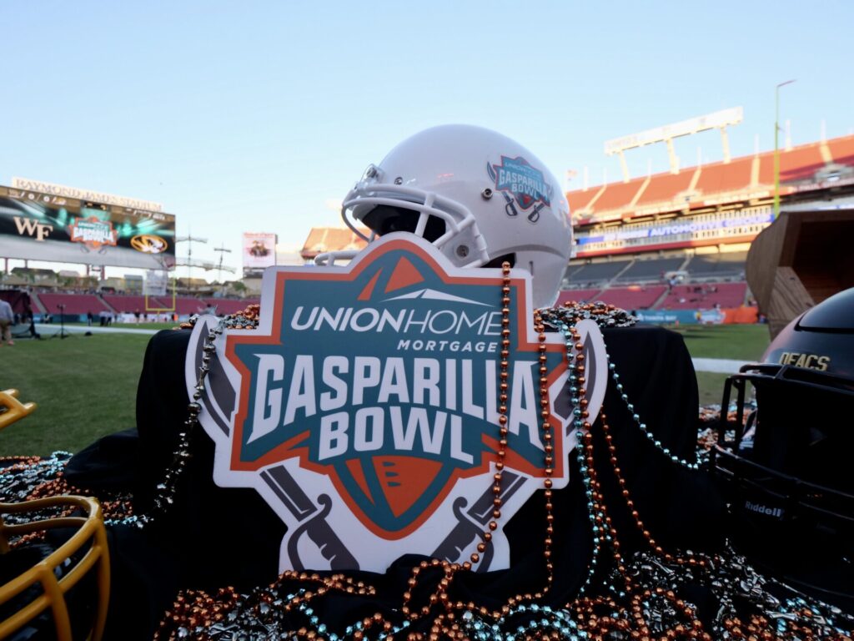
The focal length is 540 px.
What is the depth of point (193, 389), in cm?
49.5
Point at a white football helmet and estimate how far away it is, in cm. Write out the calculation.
Position in the image: (469, 204)
Edge pixels: (367, 169), (570, 236)
Size in the image = sqrt((570 - 367)**2 + (236 - 169)**2) = 214 px
Physical size ~ 30.4 cm
Depth = focal length * physical size / size in the image = 540 * 30.4 / 214 = 76.7 cm
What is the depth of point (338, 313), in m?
0.507
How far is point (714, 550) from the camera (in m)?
0.516
